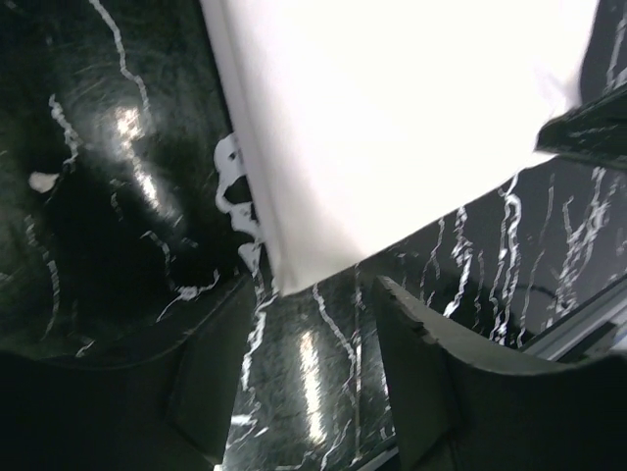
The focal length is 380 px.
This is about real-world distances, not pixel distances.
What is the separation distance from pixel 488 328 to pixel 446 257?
9.3 cm

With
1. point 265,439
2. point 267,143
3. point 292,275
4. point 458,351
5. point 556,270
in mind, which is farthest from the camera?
point 556,270

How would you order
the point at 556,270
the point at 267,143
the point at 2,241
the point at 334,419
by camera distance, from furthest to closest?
the point at 556,270 → the point at 334,419 → the point at 267,143 → the point at 2,241

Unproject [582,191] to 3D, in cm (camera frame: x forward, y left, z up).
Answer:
(30.1, -21.3, 3.8)

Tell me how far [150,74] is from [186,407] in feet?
0.31

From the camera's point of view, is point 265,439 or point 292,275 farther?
point 265,439

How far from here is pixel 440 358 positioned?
0.241 ft

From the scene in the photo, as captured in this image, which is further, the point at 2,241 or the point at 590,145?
the point at 590,145

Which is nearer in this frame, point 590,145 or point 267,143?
point 267,143

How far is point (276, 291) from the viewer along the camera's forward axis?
0.16 m

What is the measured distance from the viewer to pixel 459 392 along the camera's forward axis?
60 mm

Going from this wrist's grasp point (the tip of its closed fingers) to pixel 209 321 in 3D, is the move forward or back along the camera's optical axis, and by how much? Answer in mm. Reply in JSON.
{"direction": "back", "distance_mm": 53}

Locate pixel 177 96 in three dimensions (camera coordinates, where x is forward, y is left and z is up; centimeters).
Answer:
(11.9, 4.3, 4.5)

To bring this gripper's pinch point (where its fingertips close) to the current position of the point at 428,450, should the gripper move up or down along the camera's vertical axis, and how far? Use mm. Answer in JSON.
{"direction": "down", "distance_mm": 24}

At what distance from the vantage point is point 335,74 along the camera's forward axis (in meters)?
0.14

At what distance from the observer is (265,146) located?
13.7cm

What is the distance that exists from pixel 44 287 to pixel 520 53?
0.23m

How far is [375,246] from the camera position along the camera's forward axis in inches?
7.18

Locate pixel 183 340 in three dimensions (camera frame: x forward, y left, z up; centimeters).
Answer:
(8.3, 2.9, -2.2)

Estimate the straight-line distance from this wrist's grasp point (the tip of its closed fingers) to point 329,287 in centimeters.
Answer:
3.1

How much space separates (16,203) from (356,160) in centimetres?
11.6

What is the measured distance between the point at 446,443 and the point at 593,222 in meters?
0.35

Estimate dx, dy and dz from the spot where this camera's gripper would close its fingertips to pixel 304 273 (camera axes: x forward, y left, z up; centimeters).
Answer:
(1.6, 0.3, 0.5)

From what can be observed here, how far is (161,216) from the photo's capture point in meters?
0.13

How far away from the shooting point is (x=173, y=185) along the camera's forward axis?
12.7 centimetres

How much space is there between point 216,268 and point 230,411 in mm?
50

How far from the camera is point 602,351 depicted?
0.42 metres
